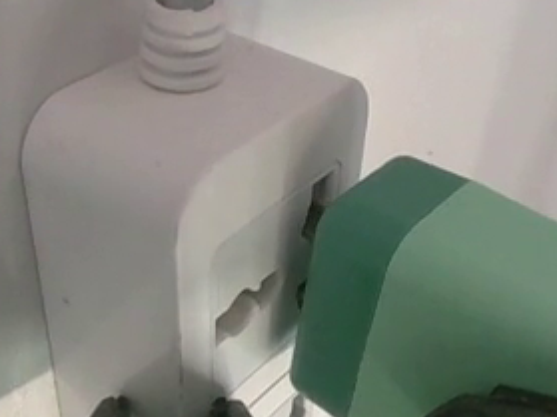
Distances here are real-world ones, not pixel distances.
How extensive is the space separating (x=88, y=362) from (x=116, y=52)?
0.051 meters

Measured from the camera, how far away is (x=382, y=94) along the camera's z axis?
0.220 meters

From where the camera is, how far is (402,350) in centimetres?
13.2

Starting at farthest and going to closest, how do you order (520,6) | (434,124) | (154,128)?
(520,6)
(434,124)
(154,128)

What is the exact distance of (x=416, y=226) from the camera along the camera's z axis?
12.9cm

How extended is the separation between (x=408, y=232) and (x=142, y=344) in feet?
0.141

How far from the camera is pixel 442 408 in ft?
0.413

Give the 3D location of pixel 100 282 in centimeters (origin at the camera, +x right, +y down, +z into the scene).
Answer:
(-2.7, 1.1, 12.8)

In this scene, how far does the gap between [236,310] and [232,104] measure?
0.033 m

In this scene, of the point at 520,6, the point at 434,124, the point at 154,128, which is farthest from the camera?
the point at 520,6

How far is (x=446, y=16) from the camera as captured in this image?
0.234 meters

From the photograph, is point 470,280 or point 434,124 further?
point 434,124

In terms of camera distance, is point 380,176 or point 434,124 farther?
point 434,124

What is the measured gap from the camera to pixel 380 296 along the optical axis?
13.0 centimetres

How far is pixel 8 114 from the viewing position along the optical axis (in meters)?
0.122

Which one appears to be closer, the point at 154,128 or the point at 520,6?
the point at 154,128

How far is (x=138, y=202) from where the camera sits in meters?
0.116

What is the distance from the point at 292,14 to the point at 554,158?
238 mm

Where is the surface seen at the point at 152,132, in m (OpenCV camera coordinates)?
(-0.018, -0.010, 0.121)

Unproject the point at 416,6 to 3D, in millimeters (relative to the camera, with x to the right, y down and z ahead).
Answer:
(32, -47, 217)

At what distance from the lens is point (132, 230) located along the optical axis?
0.119 metres

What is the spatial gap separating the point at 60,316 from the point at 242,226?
36mm
